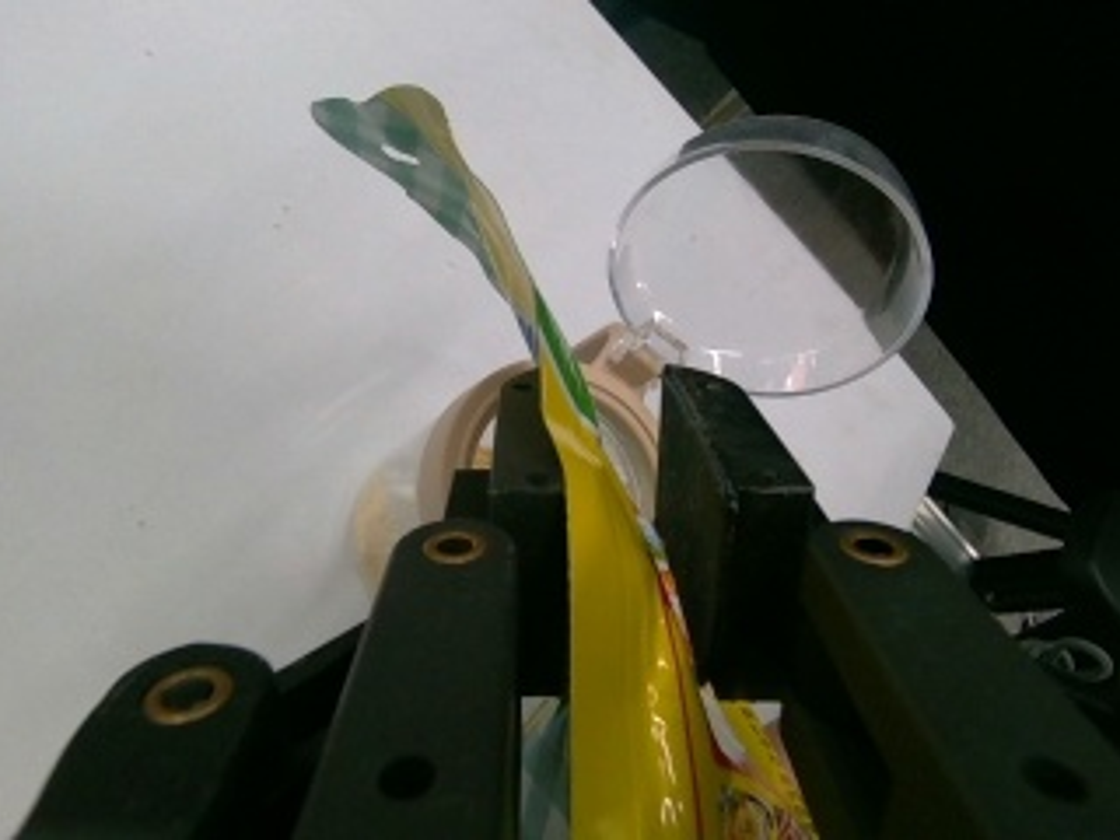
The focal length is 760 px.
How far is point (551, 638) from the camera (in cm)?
8.3
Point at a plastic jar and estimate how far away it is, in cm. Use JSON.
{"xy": [446, 435], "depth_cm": 20.4}
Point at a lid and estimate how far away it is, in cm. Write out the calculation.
Position in the image: (775, 264)
Opposite edges: (634, 199), (926, 308)
Size in the image = sqrt((926 - 634)^2 + (308 - 199)^2) = 312 px
Actual size: about 7.7 cm
Depth = focal length * actual size / size in the image = 760 * 7.7 / 312 = 18.8 cm
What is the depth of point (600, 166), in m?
0.381
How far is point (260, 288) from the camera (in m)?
0.283
